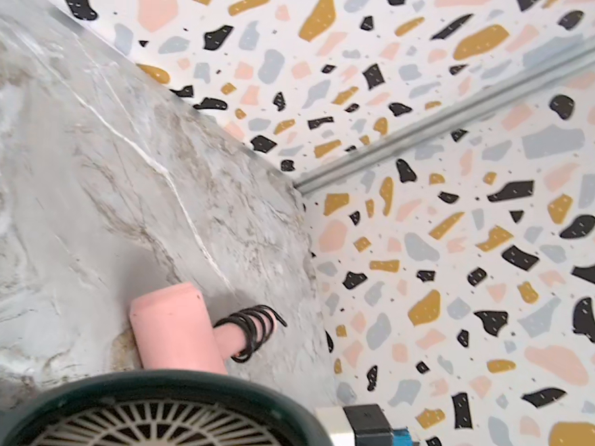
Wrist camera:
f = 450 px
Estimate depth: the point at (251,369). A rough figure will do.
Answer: I'd estimate 23 inches.
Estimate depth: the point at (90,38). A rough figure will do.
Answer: I'd estimate 19 inches.
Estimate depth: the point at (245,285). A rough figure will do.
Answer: I'd estimate 25 inches.
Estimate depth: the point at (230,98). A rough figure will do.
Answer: I'd estimate 28 inches.
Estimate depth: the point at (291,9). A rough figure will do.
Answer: I'd estimate 24 inches.
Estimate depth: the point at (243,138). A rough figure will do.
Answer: I'd estimate 32 inches.
